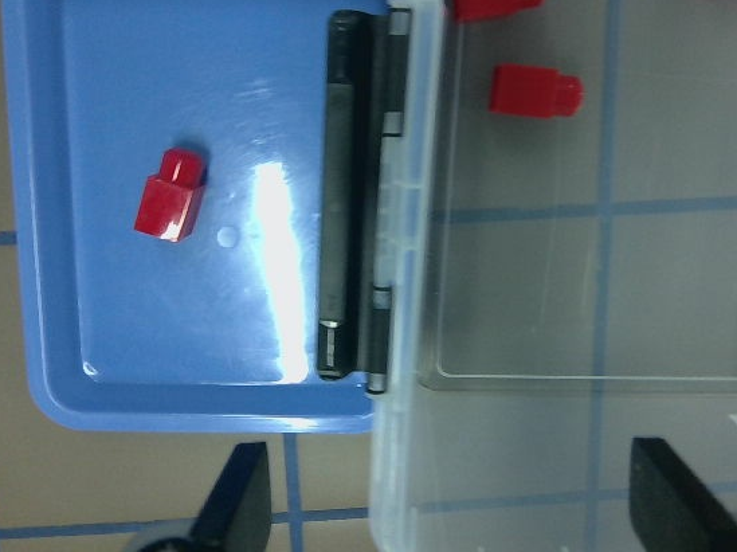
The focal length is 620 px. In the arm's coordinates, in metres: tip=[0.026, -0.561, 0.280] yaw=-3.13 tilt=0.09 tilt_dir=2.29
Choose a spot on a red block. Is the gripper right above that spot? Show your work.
Red block: at (172, 195)
Spot straight below the gripper: (411, 308)
Error right in the picture ≈ -0.145 m
Error up in the picture ≈ 0.041 m
Picture right, in the arm's axes = (cos(yaw), sin(yaw)) = (cos(-3.13), sin(-3.13)) = (-1.000, -0.012)
Picture up, in the arm's axes = (-sin(yaw), cos(yaw)) = (0.012, -1.000)
Move = error right × picture right + error up × picture up = -0.145 × (-1.000, -0.012) + 0.041 × (0.012, -1.000) = (0.145, -0.039) m
Target = tip + move = (0.026, -0.561) + (0.145, -0.039) = (0.171, -0.600) m
Length of the move = √(0.145² + (-0.039)²) = 0.150 m
Lined up (within 0.02 m)? 0.150 ≥ 0.02, so no
